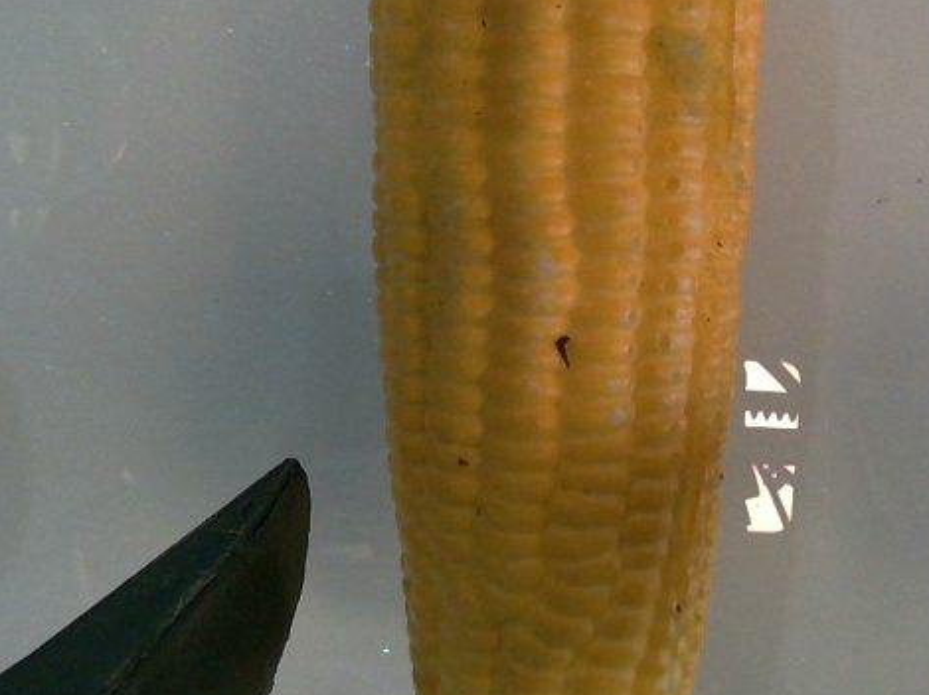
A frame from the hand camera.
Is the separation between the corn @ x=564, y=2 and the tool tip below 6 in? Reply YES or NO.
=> YES
